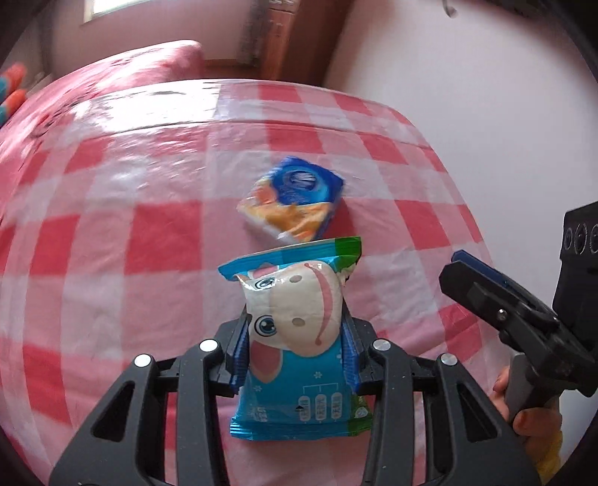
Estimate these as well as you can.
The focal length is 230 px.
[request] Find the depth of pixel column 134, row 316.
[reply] Roughly 10.8 cm.
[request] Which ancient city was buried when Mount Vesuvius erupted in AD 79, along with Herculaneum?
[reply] Pompeii
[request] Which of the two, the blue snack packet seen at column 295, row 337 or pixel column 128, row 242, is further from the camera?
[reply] Pixel column 128, row 242.
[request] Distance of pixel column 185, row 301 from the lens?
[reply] Roughly 12.2 cm.
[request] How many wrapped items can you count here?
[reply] There are two wrapped items.
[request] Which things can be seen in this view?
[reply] A blue packet with a cartoon cow, a smaller blue and yellow packet, a checked table cover, a black gripper, part of a hand and a pale wall.
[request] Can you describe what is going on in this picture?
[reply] A black gripper is around a blue packet with a cartoon cow's face on it, over a table with a red and white checked cover where another small packet lies.
